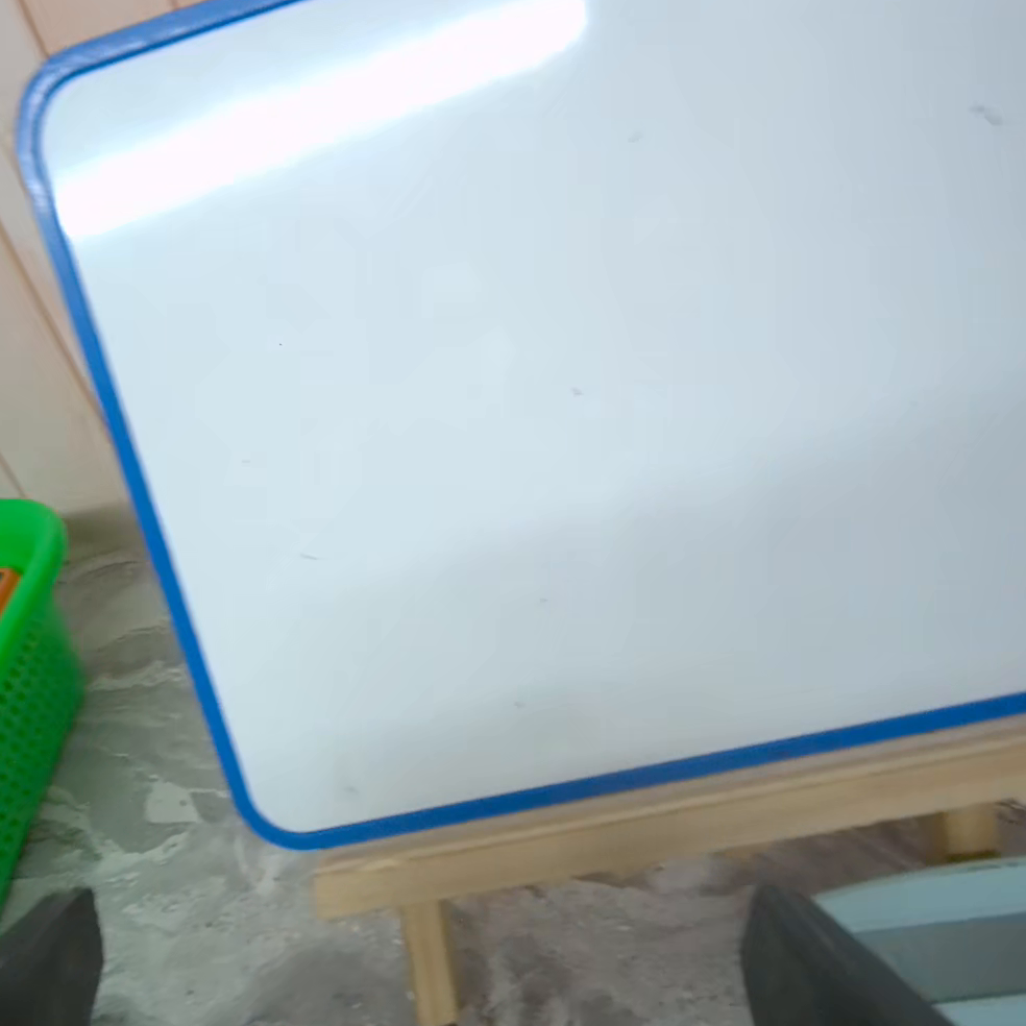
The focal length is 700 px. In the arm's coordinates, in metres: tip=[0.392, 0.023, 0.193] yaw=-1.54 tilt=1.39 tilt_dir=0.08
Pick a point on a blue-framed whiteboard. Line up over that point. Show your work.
Blue-framed whiteboard: at (660, 351)
Spot straight below the gripper: below the image
Error right in the image ≈ 0.062 m
Error up in the image ≈ 0.123 m
Image right, in the arm's axes = (cos(yaw), sin(yaw)) = (cos(-1.54), sin(-1.54)) = (0.031, -1.000)
Image up, in the arm's axes = (-sin(yaw), cos(yaw)) = (1.000, 0.031)
Move = error right · image right + error up · image up = 0.062 · (0.031, -1.000) + 0.123 · (1.000, 0.031) = (0.125, -0.058) m
Goal = tip + move = (0.392, 0.023) + (0.125, -0.058) = (0.517, -0.035) m
Length of the move = √(0.125² + (-0.058)²) = 0.138 m
Lined up before the move (within 0.02 m)? 0.138 ≥ 0.02, so no
